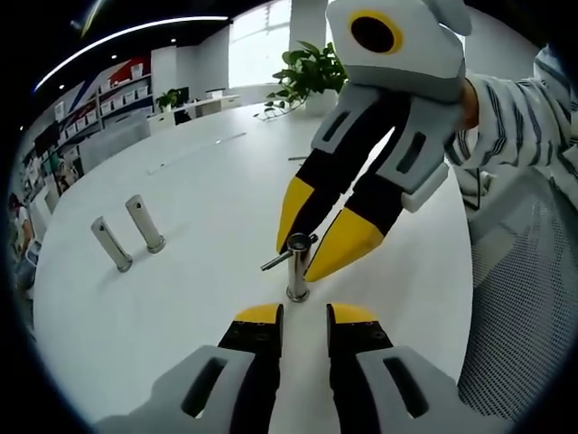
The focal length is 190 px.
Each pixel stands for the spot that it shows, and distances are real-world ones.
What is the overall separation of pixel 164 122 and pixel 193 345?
2.967m

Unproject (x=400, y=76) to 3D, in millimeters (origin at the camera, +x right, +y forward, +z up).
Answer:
(53, 71, 78)

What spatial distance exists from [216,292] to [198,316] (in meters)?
0.027

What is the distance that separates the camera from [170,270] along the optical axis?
0.495 ft

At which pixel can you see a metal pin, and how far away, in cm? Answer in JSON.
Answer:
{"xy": [298, 272], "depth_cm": 12.0}

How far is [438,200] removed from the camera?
268 millimetres

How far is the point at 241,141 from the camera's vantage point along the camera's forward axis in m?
0.436

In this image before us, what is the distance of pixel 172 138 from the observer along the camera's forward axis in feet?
1.742

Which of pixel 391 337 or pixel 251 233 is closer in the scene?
pixel 391 337

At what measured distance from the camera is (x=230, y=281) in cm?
15.1

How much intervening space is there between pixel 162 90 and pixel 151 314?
549.4cm

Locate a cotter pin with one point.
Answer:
(274,262)

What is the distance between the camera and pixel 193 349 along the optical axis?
101 millimetres

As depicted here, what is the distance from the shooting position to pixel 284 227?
115 mm

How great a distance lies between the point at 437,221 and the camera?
224 millimetres

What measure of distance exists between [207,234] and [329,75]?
0.745m

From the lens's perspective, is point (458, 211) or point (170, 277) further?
point (458, 211)

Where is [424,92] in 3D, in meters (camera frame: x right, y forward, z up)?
(0.068, 0.072, 0.071)

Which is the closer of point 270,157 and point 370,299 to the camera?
point 370,299
